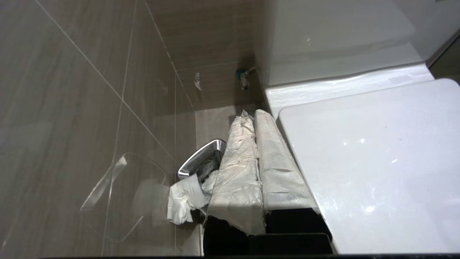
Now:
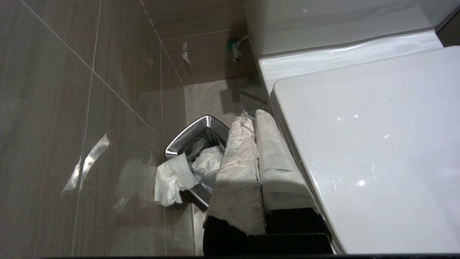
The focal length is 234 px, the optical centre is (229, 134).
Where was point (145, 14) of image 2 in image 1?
[163, 48]
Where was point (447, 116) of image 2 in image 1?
[440, 142]
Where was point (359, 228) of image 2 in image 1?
[361, 247]
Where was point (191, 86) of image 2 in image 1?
[201, 111]
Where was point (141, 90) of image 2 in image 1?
[158, 115]
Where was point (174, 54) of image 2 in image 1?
[187, 82]
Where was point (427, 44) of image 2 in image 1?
[419, 76]
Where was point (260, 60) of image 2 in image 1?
[266, 90]
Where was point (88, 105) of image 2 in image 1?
[117, 129]
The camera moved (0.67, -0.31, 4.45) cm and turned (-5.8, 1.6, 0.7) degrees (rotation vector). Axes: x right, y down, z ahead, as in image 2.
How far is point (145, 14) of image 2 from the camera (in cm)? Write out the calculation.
Match in image 1: (163, 48)
Lens distortion: small
With the camera's turn undone = (163, 48) rotated by (5.8, -1.6, -0.7) degrees = (152, 20)
Disparity in x = 152 - 145 = 7 px, too small to triangulate
Depth by eye: about 67.0 cm
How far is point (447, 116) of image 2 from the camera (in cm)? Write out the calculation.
Match in image 1: (440, 142)
Lens distortion: small
With the camera's turn undone = (440, 142) rotated by (5.8, -1.6, -0.7) degrees = (429, 116)
Disparity in x = 429 - 447 = -18 px
Pixels from centre = 429 - 229 = 200 px
Depth = (focal length * move right - pixels from centre * move ahead) / disparity = (234 * 0.67 - 200 * 4.45) / (-18) = (156.78 - 890) / (-18) = -733.22 / (-18) = 40.7 cm
